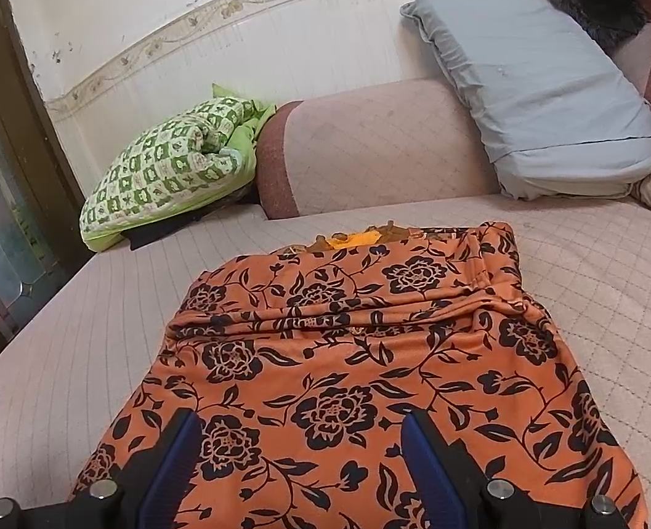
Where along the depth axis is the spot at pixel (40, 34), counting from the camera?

969 mm.

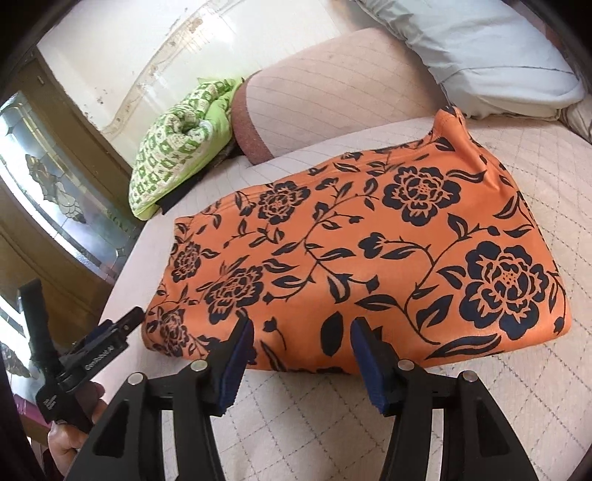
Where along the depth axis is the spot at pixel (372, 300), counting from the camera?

158 mm.

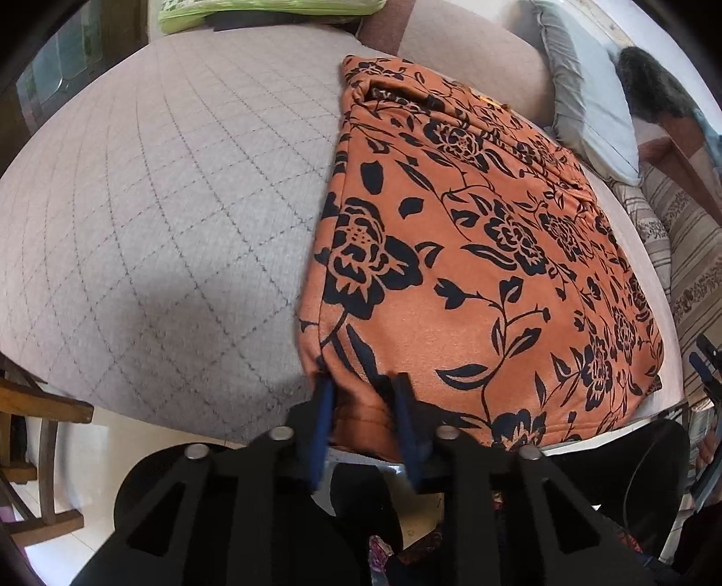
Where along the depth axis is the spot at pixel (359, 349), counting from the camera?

116 mm.

